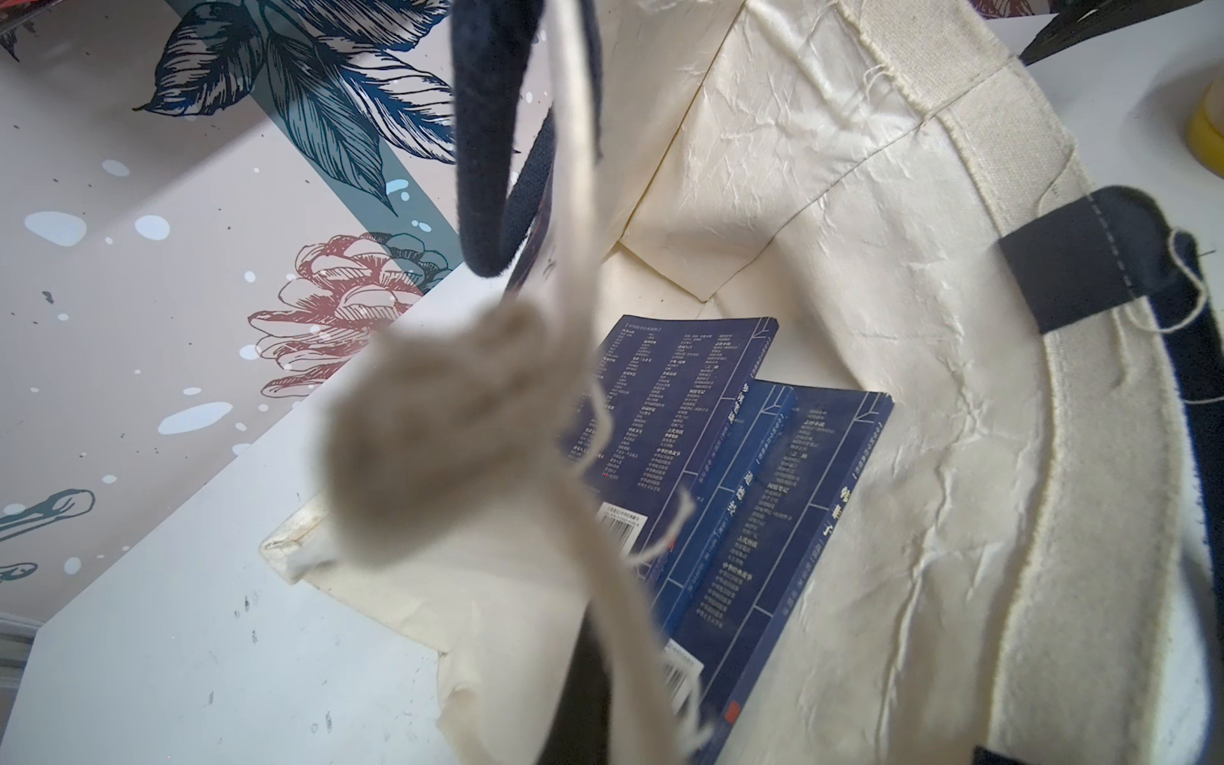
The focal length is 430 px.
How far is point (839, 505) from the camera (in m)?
0.186
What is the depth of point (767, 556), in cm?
18.6
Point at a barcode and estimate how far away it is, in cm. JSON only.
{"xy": [622, 521], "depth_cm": 22.5}
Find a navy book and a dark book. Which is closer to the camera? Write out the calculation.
Navy book: at (767, 405), depth: about 24.0 cm
Dark book: at (797, 498), depth: about 19.8 cm
Comparison: 19.8 < 24.0
Closer to the camera: dark book
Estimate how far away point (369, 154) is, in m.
0.515
